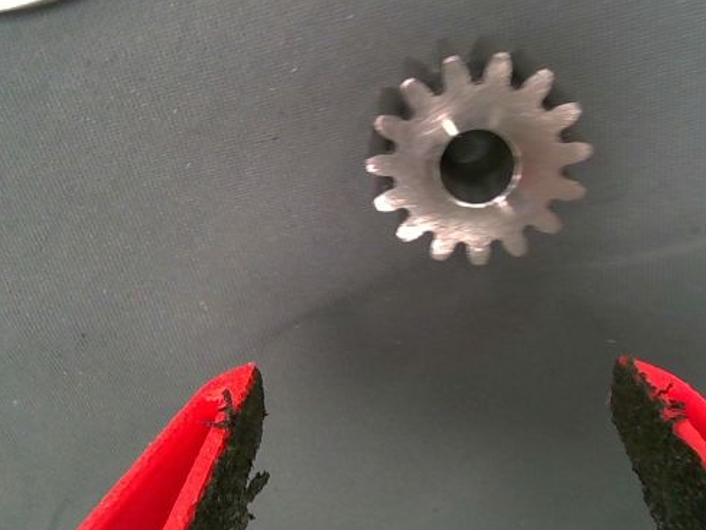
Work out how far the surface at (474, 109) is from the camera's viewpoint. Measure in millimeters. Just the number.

99

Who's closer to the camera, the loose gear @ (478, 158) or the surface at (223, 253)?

loose gear @ (478, 158)

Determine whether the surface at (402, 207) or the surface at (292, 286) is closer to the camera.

surface at (402, 207)

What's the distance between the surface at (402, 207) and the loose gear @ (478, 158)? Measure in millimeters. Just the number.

20

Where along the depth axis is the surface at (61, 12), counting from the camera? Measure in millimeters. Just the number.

119

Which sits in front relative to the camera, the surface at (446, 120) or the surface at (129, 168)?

surface at (446, 120)

